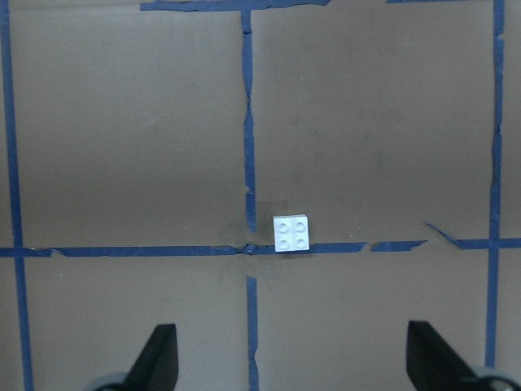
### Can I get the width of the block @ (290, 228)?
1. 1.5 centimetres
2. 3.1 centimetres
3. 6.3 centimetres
2

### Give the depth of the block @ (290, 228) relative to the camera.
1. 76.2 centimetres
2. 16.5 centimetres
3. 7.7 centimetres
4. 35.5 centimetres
4

